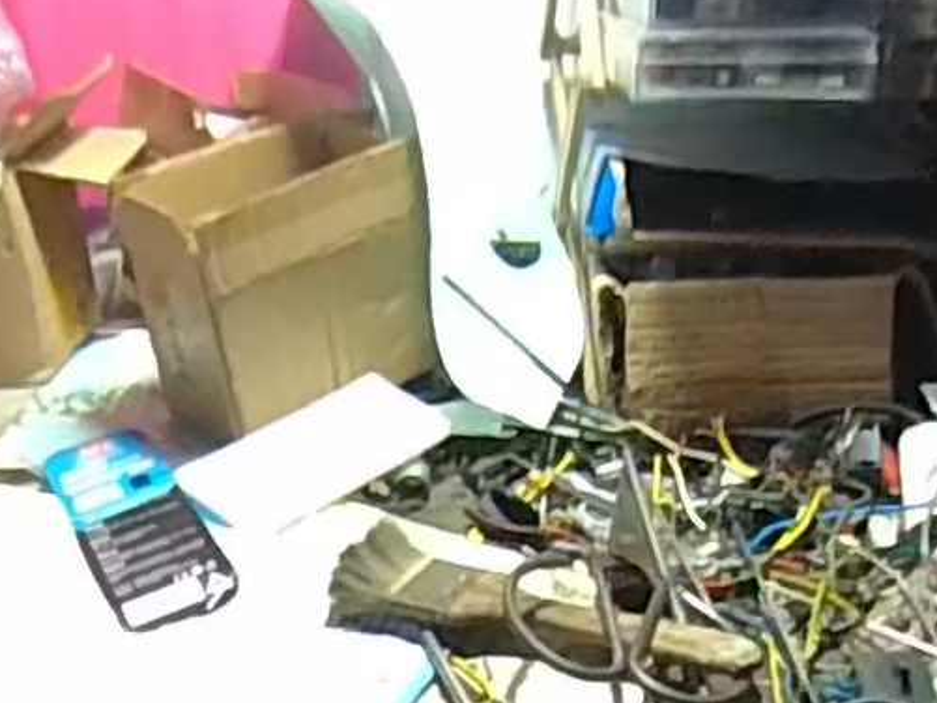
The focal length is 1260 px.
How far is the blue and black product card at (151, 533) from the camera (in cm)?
64.2
